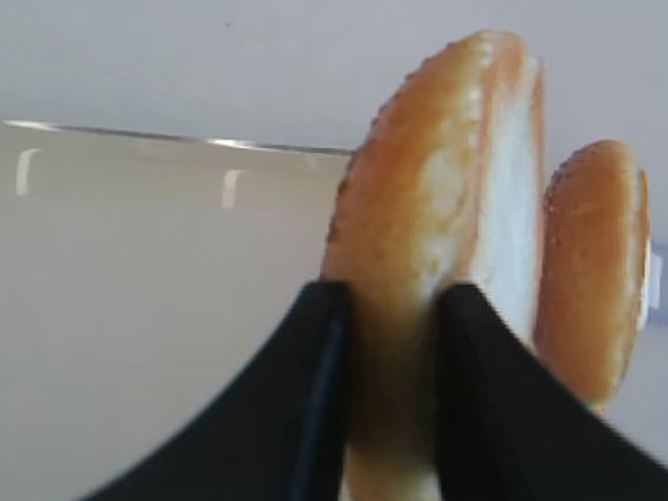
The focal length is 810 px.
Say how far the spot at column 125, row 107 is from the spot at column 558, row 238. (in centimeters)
22.2

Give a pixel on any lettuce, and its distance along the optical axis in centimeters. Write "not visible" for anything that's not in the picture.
not visible

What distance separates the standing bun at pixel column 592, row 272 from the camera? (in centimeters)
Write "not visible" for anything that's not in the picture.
24.8

